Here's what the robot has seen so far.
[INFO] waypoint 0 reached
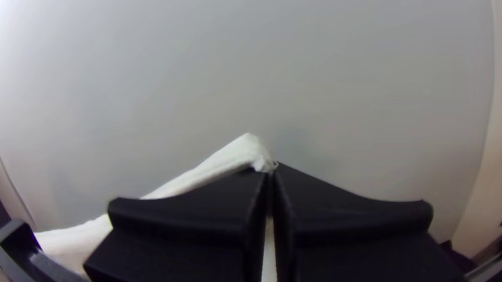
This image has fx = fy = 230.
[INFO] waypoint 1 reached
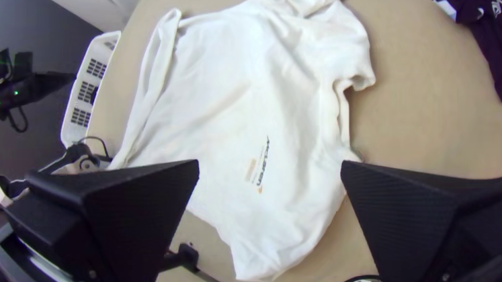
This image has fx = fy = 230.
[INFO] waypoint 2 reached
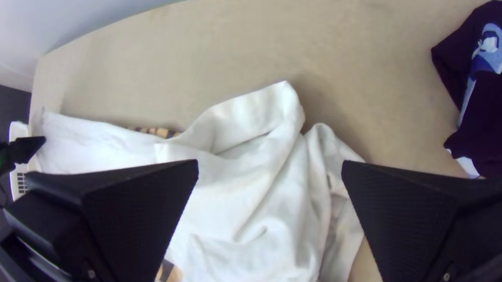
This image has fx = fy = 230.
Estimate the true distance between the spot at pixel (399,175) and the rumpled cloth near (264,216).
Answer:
13.3 cm
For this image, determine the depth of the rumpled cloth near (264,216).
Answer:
18.1 cm
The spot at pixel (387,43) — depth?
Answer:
19.9 cm
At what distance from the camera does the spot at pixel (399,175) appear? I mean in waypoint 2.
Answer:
6.3 cm
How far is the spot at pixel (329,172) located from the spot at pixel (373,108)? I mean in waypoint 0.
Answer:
15.8 cm
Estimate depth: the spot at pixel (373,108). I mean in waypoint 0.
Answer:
39.6 cm
